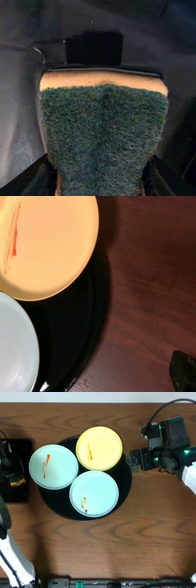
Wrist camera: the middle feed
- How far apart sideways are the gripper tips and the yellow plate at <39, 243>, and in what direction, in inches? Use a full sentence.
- The lateral move that lines the hand up with the yellow plate at <39, 243> is 1.7in to the left.
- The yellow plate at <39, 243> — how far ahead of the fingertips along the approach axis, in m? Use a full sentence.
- The approach-axis offset between the TCP and the yellow plate at <39, 243> is 0.206m.
